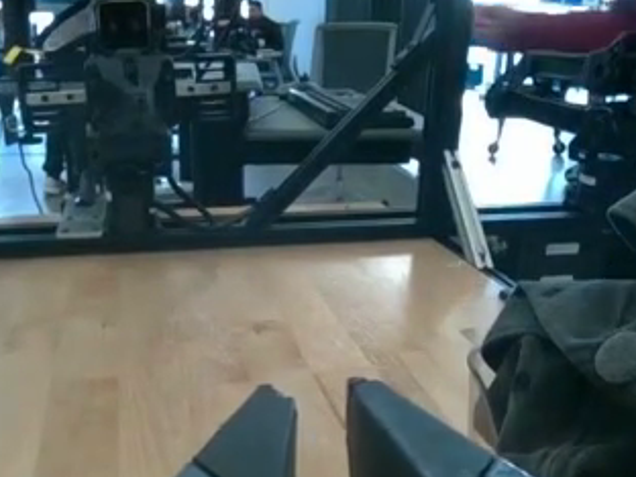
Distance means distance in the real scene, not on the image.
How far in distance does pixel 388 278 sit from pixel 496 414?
0.43 meters

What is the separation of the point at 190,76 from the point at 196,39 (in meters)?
0.05

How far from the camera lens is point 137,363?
1.587 ft

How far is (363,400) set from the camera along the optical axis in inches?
3.74

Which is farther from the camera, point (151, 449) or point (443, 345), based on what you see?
point (443, 345)

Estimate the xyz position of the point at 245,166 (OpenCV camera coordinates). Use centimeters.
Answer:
(-13.5, -13.1, 120.8)

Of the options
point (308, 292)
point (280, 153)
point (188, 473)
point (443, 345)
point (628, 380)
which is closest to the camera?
point (188, 473)

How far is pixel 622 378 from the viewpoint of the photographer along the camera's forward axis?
0.656ft

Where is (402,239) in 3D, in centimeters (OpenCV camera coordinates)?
(10.1, 0.2, 82.4)

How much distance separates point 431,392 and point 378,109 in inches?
15.47

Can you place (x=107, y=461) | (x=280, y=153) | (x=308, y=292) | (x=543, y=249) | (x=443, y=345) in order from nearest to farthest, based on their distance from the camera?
(x=107, y=461) → (x=443, y=345) → (x=308, y=292) → (x=543, y=249) → (x=280, y=153)

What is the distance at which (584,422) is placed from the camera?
22.8 cm

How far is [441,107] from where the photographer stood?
2.592ft

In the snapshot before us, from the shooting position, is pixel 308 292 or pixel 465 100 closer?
pixel 308 292

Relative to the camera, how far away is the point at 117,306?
1.911 feet

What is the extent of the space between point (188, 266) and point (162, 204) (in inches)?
4.90

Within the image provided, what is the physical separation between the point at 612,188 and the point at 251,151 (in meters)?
0.59

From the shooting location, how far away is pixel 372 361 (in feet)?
1.67

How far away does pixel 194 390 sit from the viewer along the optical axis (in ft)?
1.49

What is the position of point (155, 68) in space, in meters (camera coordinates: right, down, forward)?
(-0.132, -0.138, 0.534)

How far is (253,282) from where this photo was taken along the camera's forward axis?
0.66 m

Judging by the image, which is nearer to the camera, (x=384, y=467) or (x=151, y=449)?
(x=384, y=467)

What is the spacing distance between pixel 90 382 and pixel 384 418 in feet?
1.35
